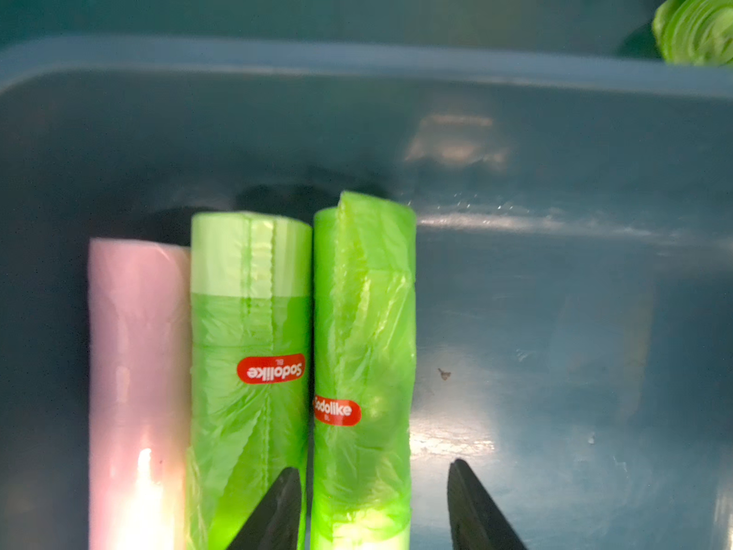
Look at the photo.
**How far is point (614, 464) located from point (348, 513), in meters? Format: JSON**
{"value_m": 0.149}

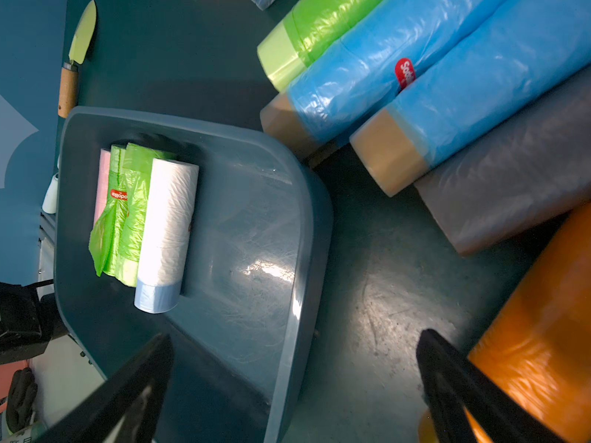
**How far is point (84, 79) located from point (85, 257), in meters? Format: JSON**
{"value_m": 0.297}

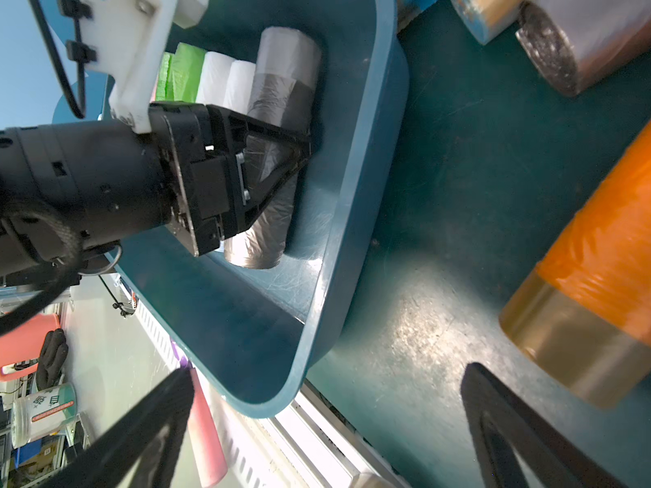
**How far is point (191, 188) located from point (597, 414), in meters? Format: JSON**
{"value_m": 0.215}

